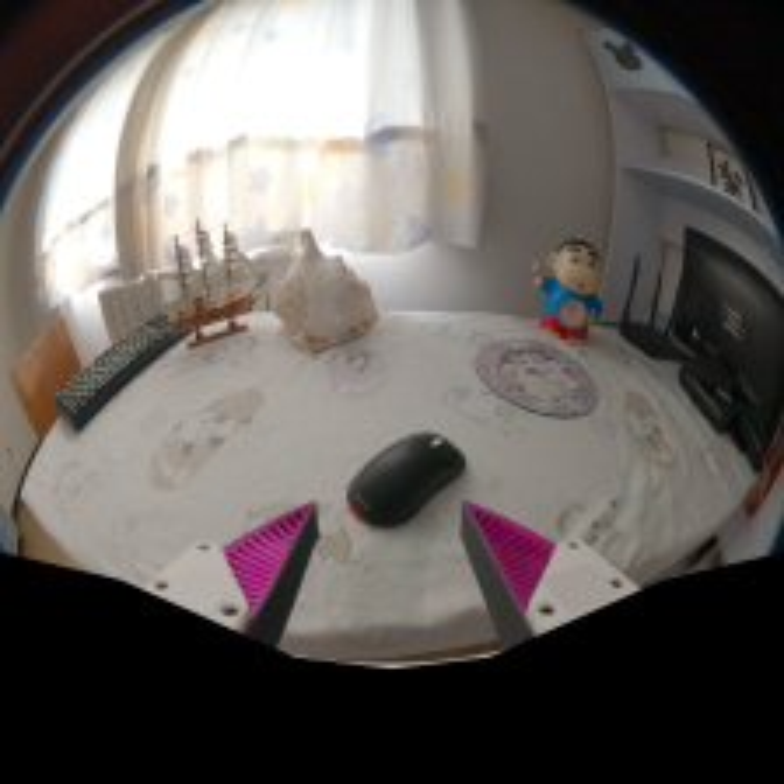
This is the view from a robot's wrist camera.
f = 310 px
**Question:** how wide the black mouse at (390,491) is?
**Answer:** 6.1 cm or so.

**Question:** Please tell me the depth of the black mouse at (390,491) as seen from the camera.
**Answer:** It's 25.7 cm away.

